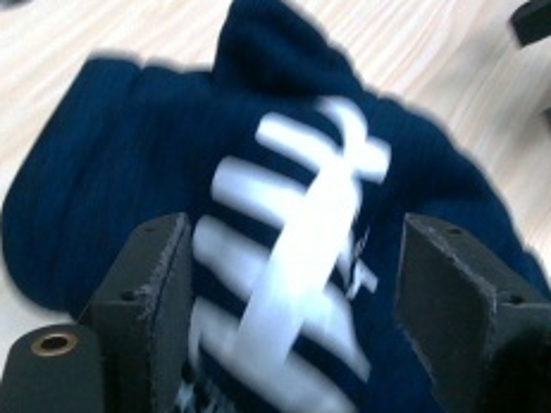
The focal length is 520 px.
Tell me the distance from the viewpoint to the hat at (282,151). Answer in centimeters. 15.8
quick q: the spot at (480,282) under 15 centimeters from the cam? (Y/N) Y
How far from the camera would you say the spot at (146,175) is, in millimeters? 172
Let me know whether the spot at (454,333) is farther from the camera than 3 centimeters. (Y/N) Y
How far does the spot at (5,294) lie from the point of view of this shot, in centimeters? 22.8
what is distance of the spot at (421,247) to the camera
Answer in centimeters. 9.4
